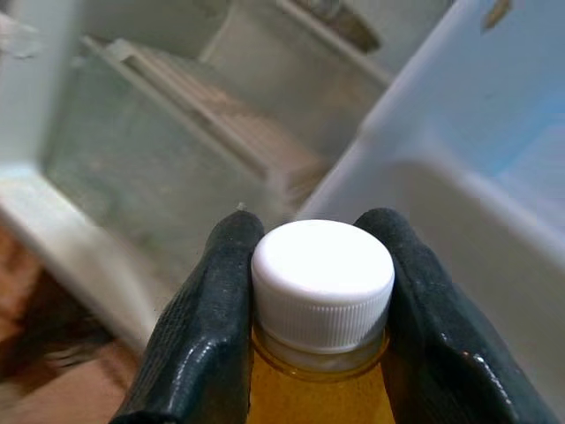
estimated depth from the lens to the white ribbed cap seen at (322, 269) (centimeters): 6.6
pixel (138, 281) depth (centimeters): 48.0
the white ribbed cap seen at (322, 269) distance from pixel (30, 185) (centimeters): 57.0
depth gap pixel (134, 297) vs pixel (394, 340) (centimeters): 39.3
